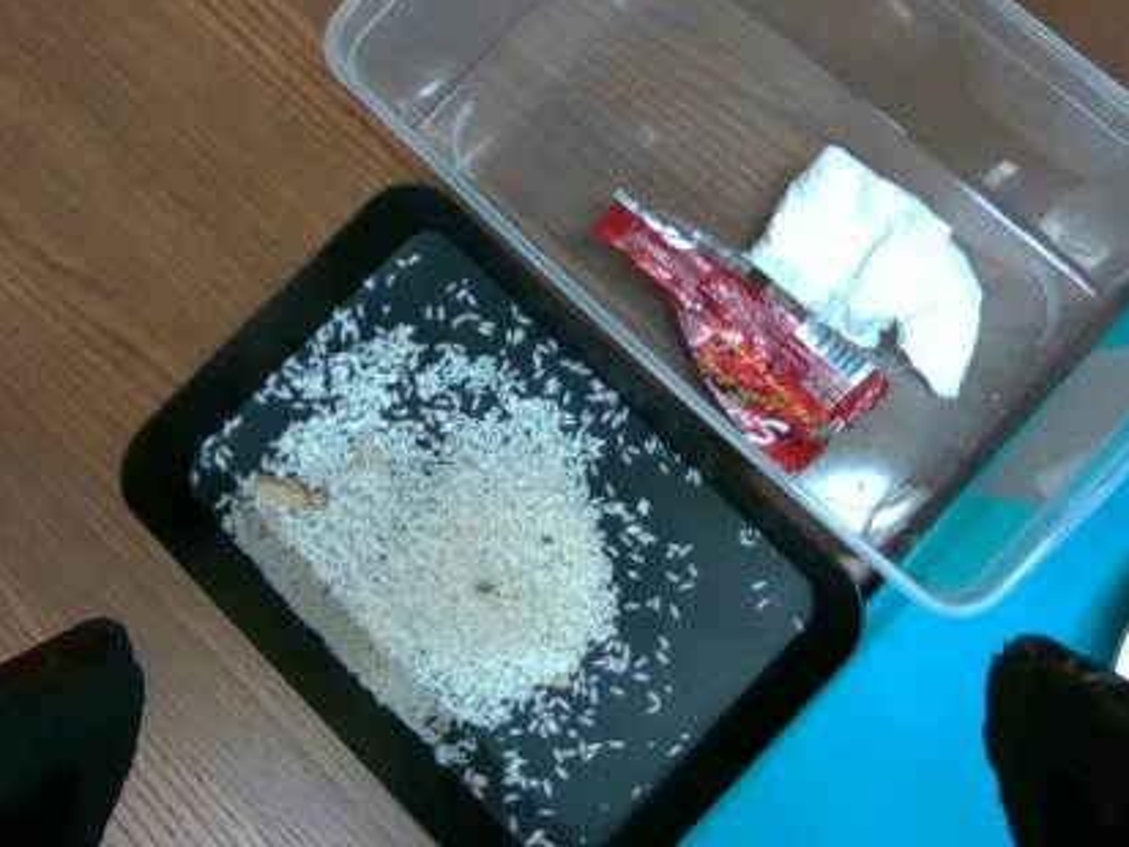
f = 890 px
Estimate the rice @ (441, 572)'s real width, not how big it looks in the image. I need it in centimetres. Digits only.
19.0
